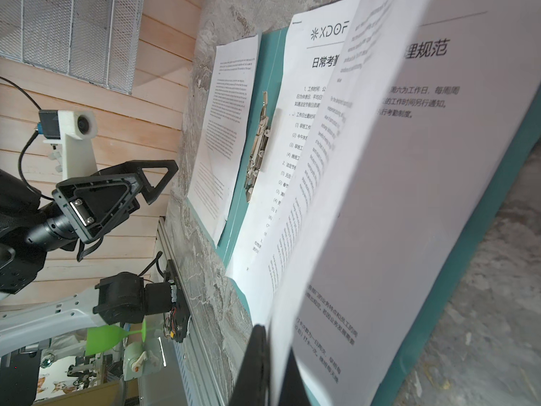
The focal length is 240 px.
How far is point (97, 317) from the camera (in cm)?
44.7
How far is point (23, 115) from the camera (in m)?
0.567
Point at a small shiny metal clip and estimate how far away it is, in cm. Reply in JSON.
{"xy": [263, 131], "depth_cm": 27.4}
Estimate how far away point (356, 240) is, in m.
0.181
